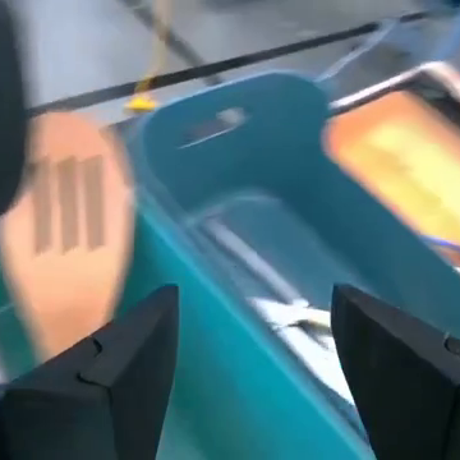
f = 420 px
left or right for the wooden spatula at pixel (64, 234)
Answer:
Left.
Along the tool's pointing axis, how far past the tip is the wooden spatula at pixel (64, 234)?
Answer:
Roughly 80 millimetres.
